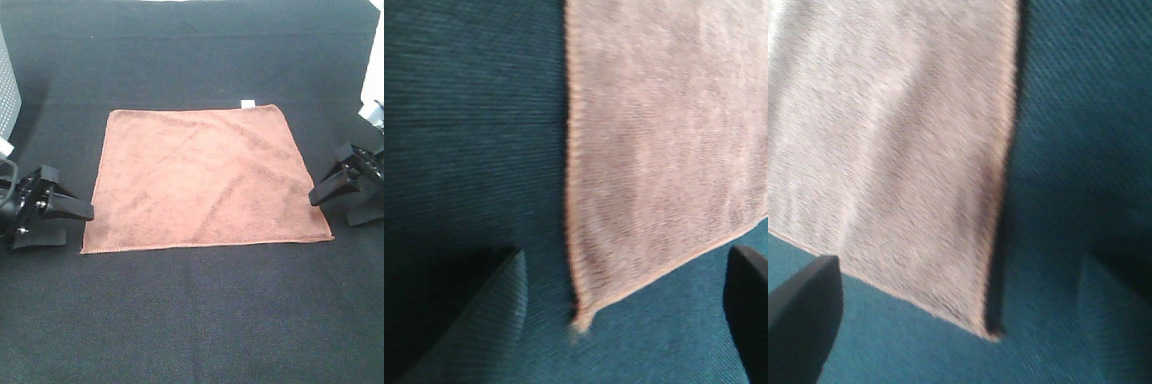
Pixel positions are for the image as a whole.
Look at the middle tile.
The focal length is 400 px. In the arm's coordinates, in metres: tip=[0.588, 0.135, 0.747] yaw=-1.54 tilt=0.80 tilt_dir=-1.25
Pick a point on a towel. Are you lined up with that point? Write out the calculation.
Towel: at (691, 131)
Spot straight below the gripper: (569, 252)
Gap right in the image ≈ 0.077 m
Gap up in the image ≈ 0.039 m
Image right, in the arm's axes = (cos(yaw), sin(yaw)) = (cos(-1.54), sin(-1.54)) = (0.031, -1.000)
Image up, in the arm's axes = (-sin(yaw), cos(yaw)) = (1.000, 0.031)
Move = gap right * image right + gap up * image up = 0.077 * (0.031, -1.000) + 0.039 * (1.000, 0.031) = (0.041, -0.076) m
New position = tip + move = (0.588, 0.135) + (0.041, -0.076) = (0.629, 0.059) m
Length of the move = sqrt(0.041^2 + (-0.076)^2) = 0.086 m
Lined up (within 0.02 m)? 0.086 >= 0.02, so no
